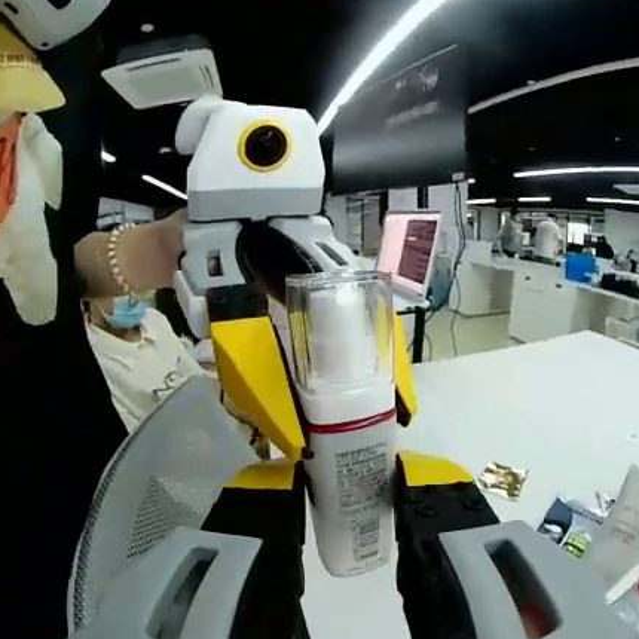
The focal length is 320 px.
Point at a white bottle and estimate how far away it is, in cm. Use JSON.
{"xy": [339, 311], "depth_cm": 8.0}
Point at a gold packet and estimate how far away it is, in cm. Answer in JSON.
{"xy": [500, 480], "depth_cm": 35.6}
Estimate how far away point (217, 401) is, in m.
0.346
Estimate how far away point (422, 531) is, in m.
0.063
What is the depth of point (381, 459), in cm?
8.7
